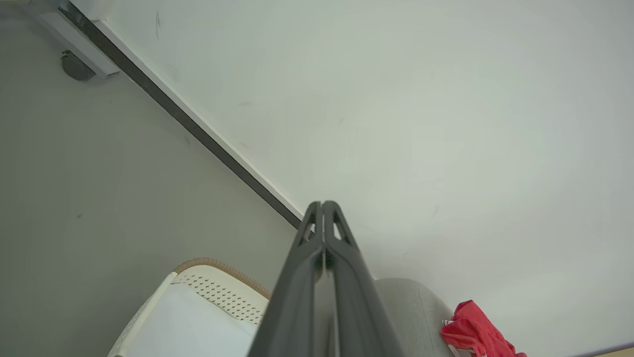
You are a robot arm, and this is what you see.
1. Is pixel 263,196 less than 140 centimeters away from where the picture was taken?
yes
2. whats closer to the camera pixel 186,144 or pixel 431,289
pixel 186,144
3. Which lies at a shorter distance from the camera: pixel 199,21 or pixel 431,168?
pixel 199,21
